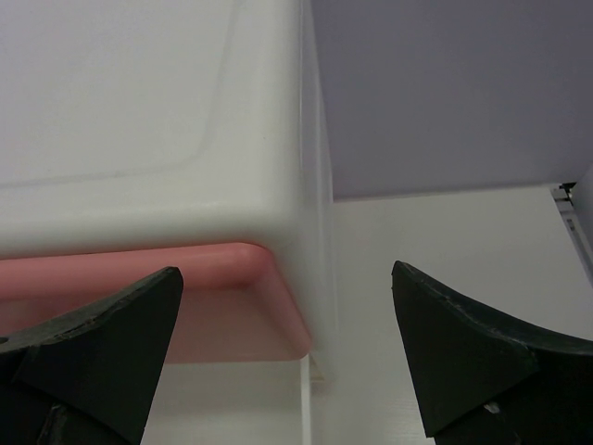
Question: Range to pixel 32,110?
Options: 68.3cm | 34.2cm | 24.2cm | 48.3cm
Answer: 24.2cm

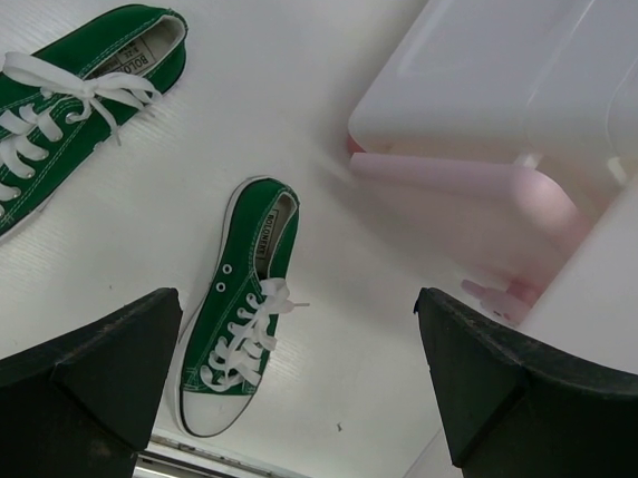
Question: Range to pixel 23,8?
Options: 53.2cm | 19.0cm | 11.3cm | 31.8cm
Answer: 31.8cm

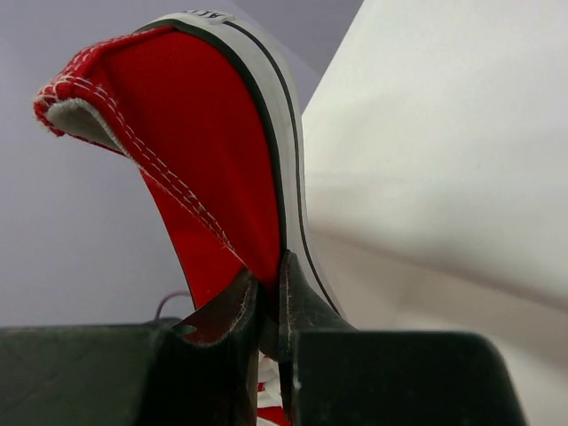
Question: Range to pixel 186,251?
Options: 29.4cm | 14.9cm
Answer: 14.9cm

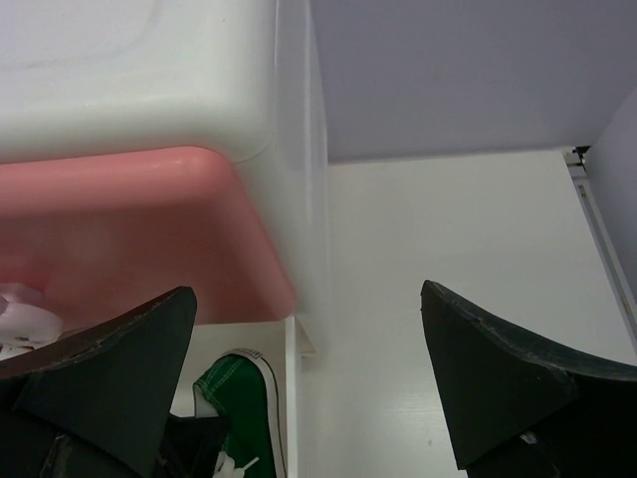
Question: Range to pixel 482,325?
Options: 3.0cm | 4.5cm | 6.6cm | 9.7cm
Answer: 9.7cm

